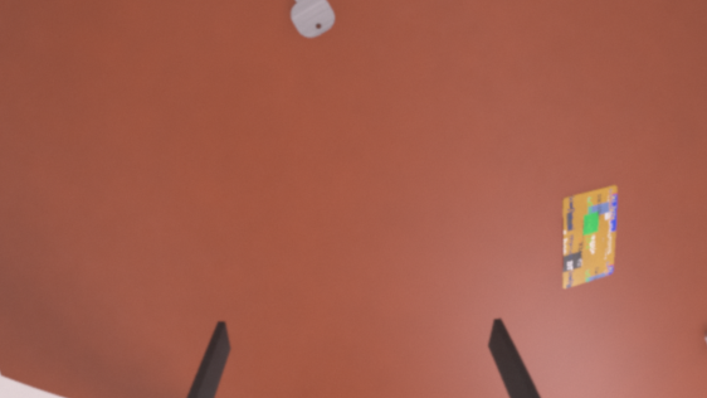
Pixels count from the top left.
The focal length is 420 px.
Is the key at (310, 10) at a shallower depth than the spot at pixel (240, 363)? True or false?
True.
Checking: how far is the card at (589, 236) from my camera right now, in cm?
30.9
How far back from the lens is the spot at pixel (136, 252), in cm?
30.7
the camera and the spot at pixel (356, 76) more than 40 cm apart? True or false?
False.
